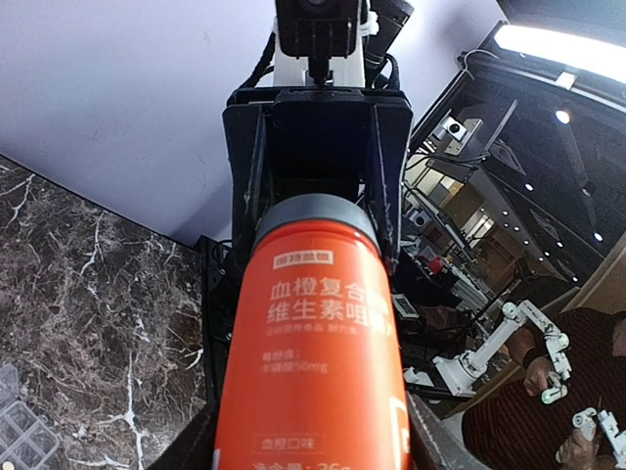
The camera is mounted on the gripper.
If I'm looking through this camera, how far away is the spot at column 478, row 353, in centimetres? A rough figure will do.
It's roughly 93 cm from the lens.
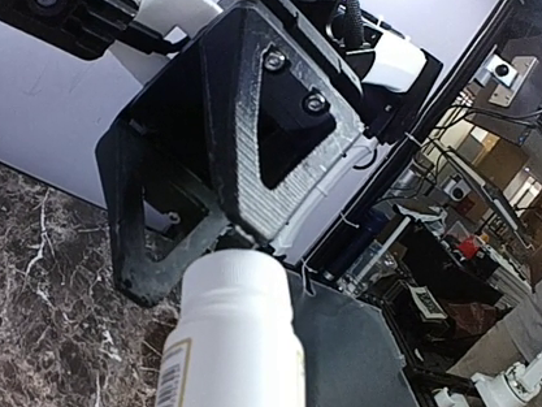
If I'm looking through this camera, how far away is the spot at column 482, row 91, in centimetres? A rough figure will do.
It's roughly 78 cm from the lens.
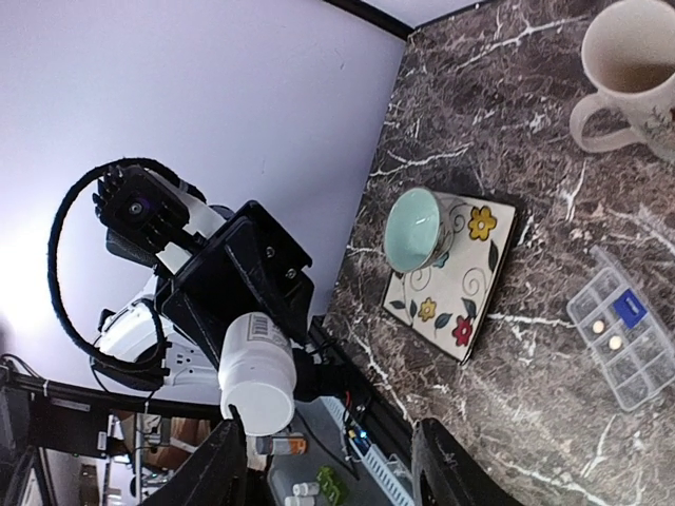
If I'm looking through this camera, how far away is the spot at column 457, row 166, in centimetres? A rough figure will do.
It's roughly 52 cm from the lens.
